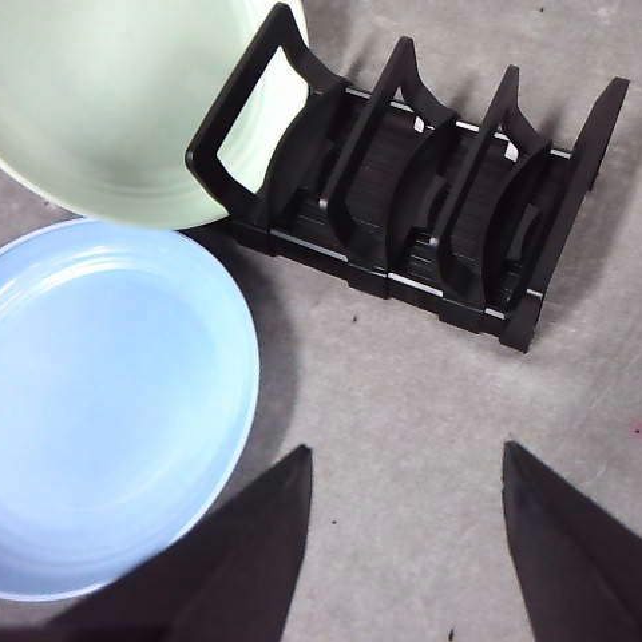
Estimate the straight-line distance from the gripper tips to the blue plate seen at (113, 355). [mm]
About 271 mm.
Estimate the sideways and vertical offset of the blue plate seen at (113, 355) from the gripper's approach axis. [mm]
163 mm left / 69 mm down.
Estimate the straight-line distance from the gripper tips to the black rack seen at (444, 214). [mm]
About 163 mm.
